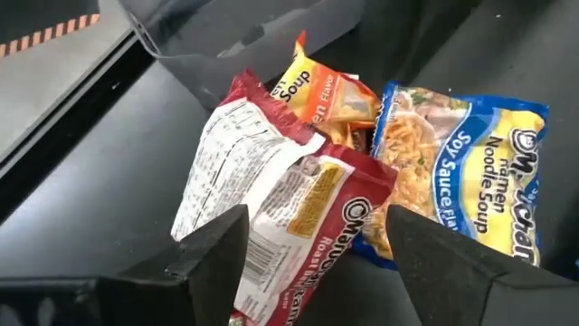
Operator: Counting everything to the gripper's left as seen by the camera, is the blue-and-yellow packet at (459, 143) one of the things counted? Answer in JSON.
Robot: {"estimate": "no"}
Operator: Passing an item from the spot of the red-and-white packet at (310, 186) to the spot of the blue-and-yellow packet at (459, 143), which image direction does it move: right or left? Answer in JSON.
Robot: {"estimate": "right"}
